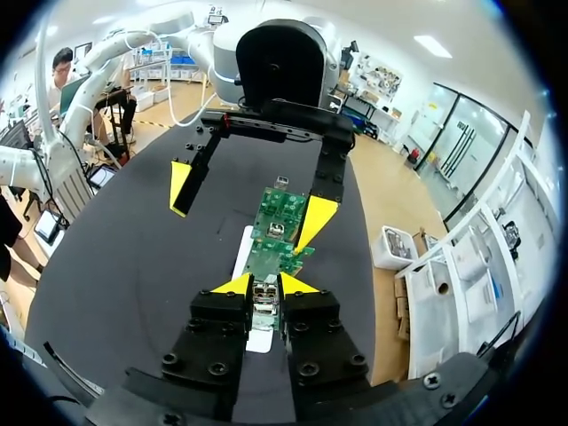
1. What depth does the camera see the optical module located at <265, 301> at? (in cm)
10.3 cm
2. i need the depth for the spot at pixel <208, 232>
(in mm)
339 mm
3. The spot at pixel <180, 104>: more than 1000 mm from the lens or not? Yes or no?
yes
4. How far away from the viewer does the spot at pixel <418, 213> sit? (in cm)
199.5 cm
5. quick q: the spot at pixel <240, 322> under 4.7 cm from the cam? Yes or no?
no
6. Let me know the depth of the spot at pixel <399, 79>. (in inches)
101.2 in
